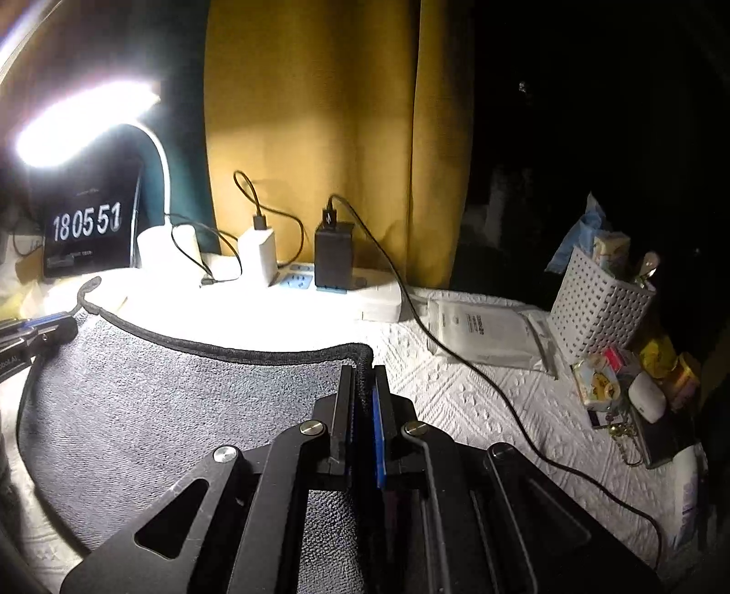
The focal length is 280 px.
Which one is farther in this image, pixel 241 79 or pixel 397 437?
pixel 241 79

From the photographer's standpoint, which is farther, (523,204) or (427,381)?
(523,204)

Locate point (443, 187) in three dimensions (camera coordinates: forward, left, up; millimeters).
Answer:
(271, -86, 117)

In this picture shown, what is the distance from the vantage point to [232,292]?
1.043ft

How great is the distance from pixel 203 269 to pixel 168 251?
0.185 feet

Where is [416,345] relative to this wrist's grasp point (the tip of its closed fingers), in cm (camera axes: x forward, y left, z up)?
(15.0, -5.4, -1.0)

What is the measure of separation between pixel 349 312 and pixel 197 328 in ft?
0.547

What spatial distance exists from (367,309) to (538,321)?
0.718ft

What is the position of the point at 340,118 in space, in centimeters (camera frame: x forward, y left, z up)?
(24.2, 2.2, 18.2)

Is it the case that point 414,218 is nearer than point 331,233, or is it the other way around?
point 331,233

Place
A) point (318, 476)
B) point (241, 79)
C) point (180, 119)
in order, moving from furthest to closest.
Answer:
point (180, 119) > point (241, 79) > point (318, 476)

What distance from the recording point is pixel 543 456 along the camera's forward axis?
0.163 meters

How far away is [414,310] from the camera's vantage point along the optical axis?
32.1 cm

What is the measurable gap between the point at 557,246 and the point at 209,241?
48.9 centimetres

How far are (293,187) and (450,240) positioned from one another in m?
0.195

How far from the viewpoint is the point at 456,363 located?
0.850 ft

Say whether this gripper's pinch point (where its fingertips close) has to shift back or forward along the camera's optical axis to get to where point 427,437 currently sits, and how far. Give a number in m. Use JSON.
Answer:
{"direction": "back", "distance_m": 0.057}

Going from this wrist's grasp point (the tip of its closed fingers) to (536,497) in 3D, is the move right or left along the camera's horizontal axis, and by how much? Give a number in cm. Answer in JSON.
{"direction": "right", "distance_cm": 4.3}

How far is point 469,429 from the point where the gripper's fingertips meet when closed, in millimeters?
127

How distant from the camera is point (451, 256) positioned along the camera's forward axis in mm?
339

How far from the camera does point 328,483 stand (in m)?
0.064

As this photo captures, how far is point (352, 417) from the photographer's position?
84 millimetres

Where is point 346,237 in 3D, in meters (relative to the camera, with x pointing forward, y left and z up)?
(0.269, 0.015, 0.060)

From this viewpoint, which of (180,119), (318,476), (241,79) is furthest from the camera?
(180,119)

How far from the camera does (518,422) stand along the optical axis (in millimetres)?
198

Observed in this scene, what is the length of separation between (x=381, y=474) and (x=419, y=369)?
19.6 cm

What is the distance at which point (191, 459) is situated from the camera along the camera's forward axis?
0.113 meters
